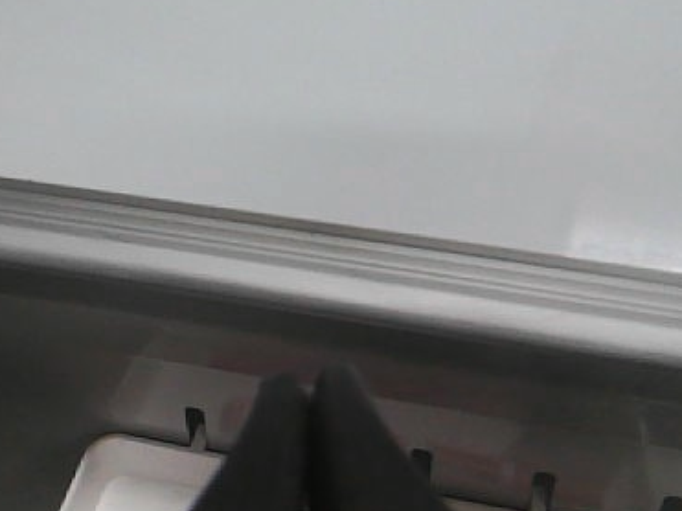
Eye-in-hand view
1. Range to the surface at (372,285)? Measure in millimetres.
208 mm
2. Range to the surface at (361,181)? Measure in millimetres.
211 mm
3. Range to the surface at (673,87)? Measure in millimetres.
200 mm
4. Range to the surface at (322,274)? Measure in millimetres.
212 mm
